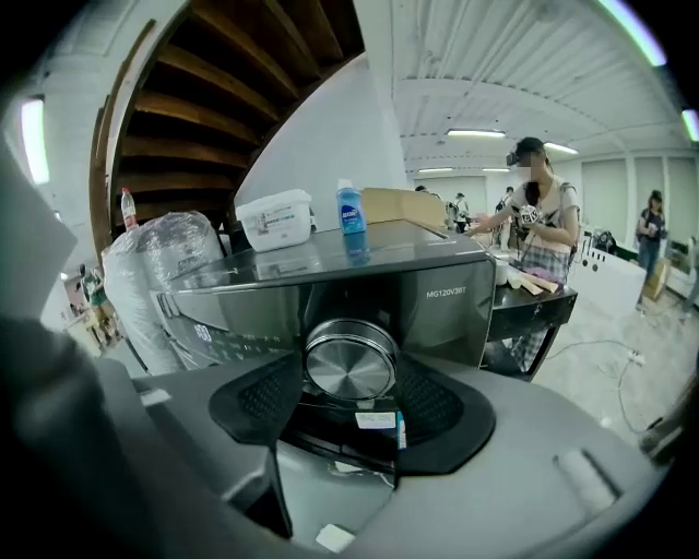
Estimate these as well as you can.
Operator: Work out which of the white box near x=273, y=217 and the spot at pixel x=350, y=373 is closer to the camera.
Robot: spot at pixel x=350, y=373
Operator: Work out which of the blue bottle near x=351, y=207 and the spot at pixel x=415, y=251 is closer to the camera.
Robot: spot at pixel x=415, y=251
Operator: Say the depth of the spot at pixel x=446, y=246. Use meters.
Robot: 0.124
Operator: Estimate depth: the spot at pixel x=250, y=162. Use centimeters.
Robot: 137.1
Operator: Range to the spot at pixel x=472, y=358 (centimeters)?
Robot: 10.2
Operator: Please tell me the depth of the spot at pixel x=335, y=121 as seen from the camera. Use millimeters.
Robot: 1183
